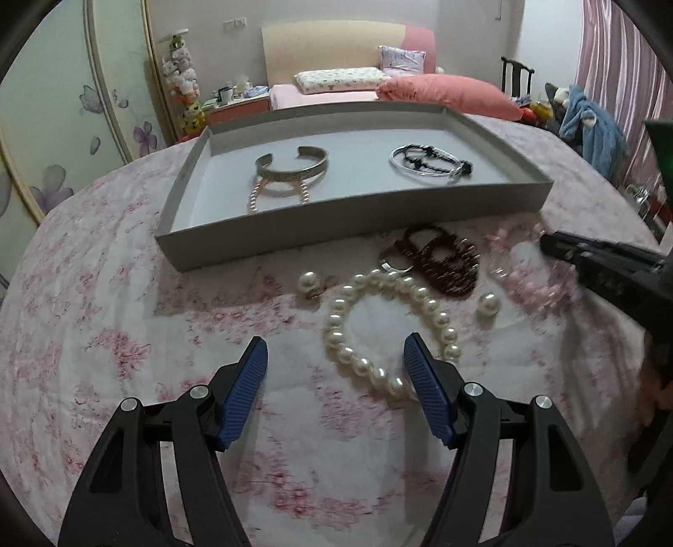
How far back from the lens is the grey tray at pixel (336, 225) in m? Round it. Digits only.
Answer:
0.16
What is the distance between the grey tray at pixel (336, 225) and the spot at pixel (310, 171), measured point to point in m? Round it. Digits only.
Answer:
0.07
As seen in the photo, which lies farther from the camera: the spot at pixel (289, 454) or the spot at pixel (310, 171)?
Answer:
spot at pixel (310, 171)
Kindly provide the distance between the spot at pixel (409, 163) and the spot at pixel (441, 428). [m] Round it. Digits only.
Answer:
0.23
